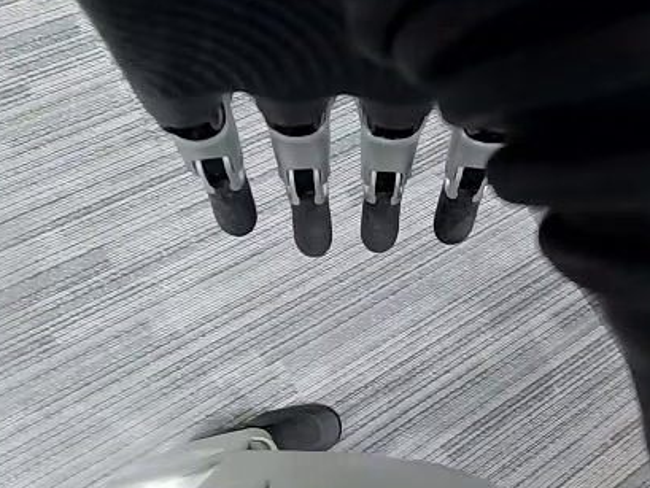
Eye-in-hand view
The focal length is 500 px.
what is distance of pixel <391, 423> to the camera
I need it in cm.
54.1 cm

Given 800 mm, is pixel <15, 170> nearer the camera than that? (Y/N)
Y

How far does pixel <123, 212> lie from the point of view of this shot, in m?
0.564 m

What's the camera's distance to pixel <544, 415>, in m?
0.557 m

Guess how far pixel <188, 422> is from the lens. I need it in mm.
518 mm

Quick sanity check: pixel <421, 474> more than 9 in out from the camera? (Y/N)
N

